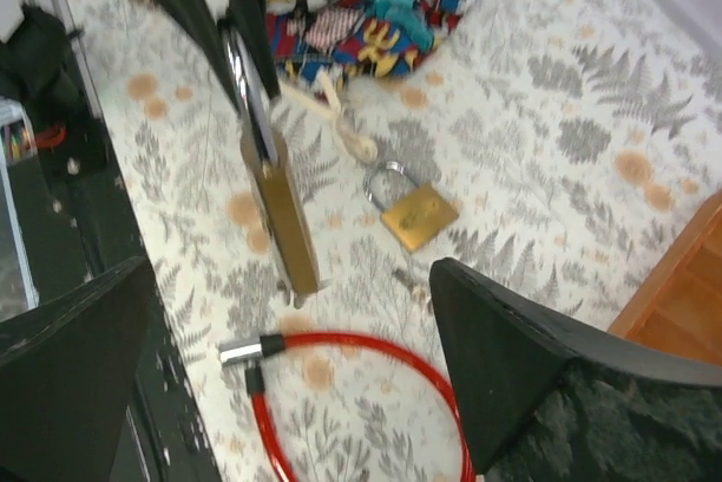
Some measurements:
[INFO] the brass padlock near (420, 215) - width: 62mm
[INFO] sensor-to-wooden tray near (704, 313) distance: 483mm
